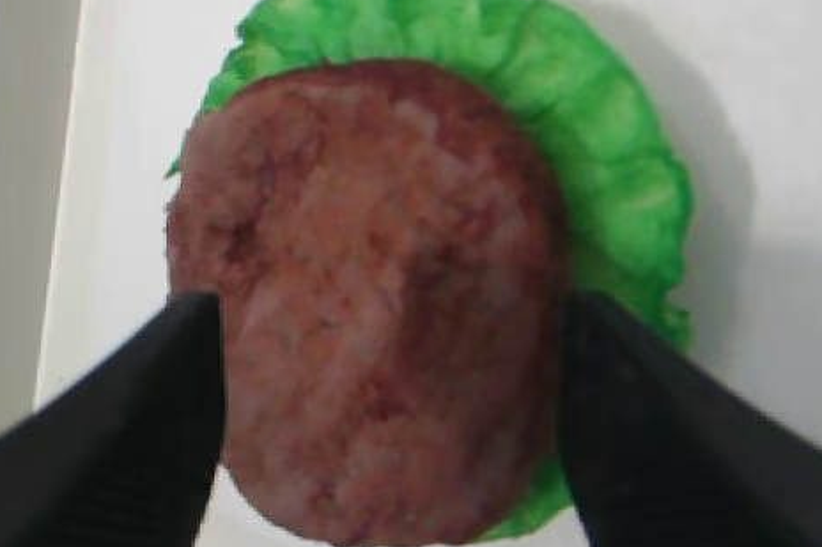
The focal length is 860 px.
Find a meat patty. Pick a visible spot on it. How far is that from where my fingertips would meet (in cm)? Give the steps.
Where the fingertips would meet: at (389, 348), depth ≈ 12.2 cm
Meat patty: at (365, 208), depth ≈ 15.1 cm
Forward = object depth - fingertip depth = 15.1 - 12.2 = 2.9 cm
Right of the fingertips ≈ -0.4 cm
Down from the fingertips ≈ -1.9 cm
Straight-line distance = sqrt(forward^2 + right^2 + down^2) = sqrt(2.9^2 + (-0.4)^2 + (-1.9)^2) = 3.5 cm
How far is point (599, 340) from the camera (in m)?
0.102
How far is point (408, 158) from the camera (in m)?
0.148
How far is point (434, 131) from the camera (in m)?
0.147
